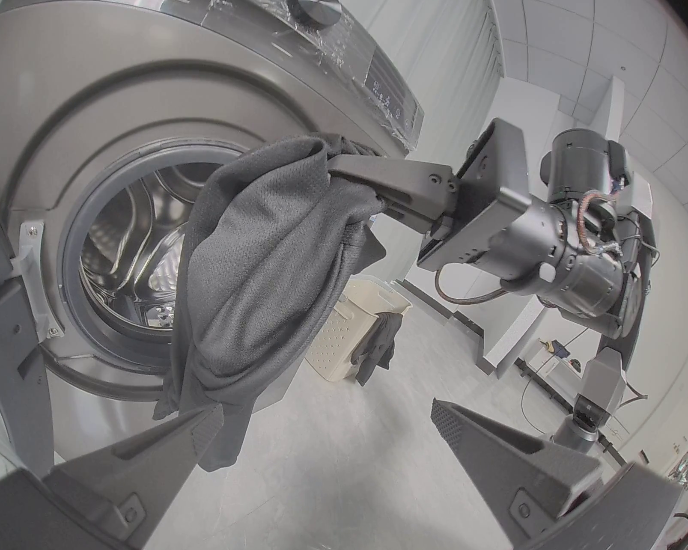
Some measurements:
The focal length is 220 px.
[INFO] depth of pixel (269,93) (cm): 18.5
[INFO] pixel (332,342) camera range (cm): 77.9
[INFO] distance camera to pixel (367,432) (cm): 67.7
